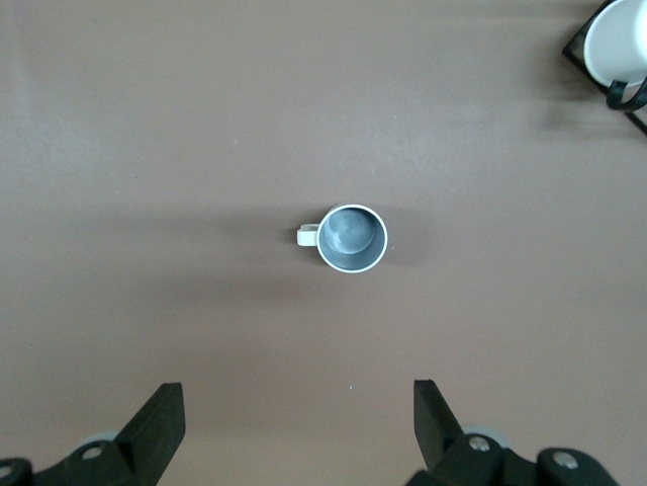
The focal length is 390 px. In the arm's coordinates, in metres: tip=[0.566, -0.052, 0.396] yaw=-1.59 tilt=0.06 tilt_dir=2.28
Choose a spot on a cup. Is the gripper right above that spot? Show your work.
Cup: pixel (349, 238)
Spot straight below the gripper: (327, 250)
Error right in the image ≈ 0.029 m
Error up in the image ≈ 0.006 m
Image right, in the arm's axes = (cos(yaw), sin(yaw)) = (cos(-1.59), sin(-1.59)) = (-0.019, -1.000)
Image up, in the arm's axes = (-sin(yaw), cos(yaw)) = (1.000, -0.019)
Move = error right × image right + error up × image up = 0.029 × (-0.019, -1.000) + 0.006 × (1.000, -0.019) = (0.005, -0.029) m
Target = tip + move = (0.566, -0.052) + (0.005, -0.029) = (0.571, -0.081) m
Distance to move = √(0.005² + (-0.029)²) = 0.029 m
Lined up (within 0.02 m)? 0.029 ≥ 0.02, so no
